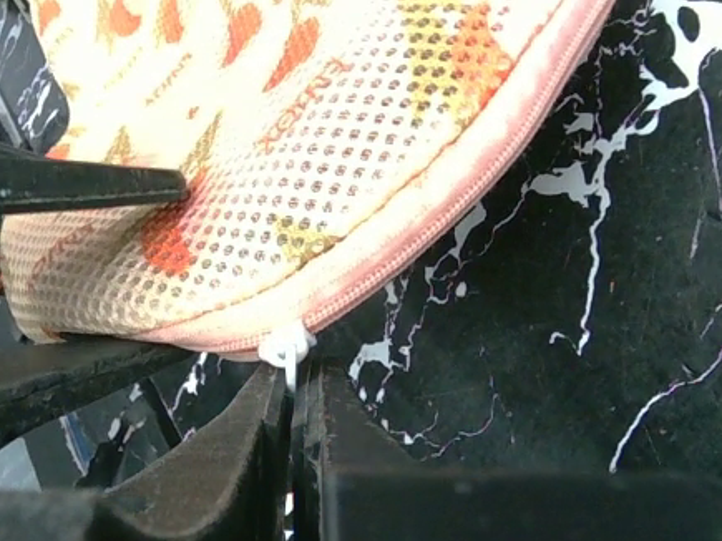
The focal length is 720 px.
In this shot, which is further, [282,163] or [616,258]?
[616,258]

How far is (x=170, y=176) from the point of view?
13.7 cm

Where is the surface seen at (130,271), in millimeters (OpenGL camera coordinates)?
(-45, 0, -139)

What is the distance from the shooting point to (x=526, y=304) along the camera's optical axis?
20.7cm

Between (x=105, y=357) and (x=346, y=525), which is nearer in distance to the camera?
(x=346, y=525)

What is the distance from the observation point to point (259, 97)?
0.469ft

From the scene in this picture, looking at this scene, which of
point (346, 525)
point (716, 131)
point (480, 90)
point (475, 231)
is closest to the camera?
point (346, 525)

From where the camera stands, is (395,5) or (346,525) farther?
(395,5)

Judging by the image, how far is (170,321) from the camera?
0.13m

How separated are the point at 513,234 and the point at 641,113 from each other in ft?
0.15

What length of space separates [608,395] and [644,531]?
0.17 m

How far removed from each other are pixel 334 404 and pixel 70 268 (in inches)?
2.84

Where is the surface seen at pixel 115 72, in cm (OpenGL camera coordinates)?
(-6.3, 5.1, -18.2)

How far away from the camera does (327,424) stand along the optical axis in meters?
0.10

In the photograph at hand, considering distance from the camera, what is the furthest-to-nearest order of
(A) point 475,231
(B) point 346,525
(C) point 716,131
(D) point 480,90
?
(A) point 475,231, (C) point 716,131, (D) point 480,90, (B) point 346,525

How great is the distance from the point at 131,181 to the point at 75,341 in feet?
0.13

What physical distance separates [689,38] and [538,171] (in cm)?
5.0

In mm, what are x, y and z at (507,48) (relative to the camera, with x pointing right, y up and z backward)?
(24, 37, -123)

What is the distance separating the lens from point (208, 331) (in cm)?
12.8

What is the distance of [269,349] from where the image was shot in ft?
0.41

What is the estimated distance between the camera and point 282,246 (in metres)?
0.12

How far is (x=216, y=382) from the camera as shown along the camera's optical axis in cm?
30.6
